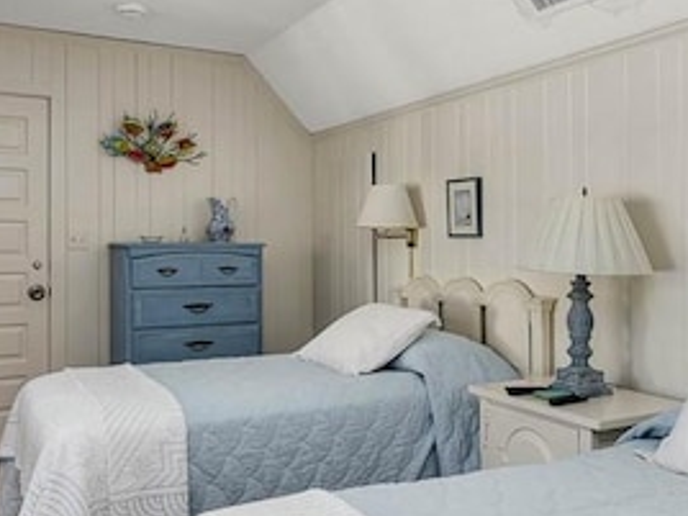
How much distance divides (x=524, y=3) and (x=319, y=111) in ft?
6.82

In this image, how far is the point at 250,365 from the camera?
3347 millimetres

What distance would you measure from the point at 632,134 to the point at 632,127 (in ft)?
0.09

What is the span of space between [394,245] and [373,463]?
1.75m

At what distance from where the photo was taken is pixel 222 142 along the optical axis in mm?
4977

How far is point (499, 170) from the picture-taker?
3.59 meters

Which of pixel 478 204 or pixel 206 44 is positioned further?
pixel 206 44

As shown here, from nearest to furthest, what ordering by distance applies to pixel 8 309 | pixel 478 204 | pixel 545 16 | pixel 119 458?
pixel 119 458
pixel 545 16
pixel 478 204
pixel 8 309

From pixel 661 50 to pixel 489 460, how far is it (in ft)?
5.26

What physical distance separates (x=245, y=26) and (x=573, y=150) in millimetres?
2087

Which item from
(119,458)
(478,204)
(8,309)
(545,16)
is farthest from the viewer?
(8,309)

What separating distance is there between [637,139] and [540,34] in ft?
2.02

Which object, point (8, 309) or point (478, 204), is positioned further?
point (8, 309)

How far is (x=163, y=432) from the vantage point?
248cm

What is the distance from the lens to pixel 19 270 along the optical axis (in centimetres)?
443

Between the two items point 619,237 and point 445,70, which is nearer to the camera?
point 619,237

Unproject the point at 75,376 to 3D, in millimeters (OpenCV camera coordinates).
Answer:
(-1095, 485, 3082)

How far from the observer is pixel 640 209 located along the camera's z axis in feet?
9.41

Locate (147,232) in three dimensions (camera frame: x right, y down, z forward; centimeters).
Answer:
(-123, -15, 477)

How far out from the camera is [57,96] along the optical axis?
4508 millimetres

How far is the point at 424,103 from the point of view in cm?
411

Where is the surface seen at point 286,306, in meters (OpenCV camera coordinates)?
(-0.39, 0.34, 5.18)

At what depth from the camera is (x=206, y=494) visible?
8.33 feet
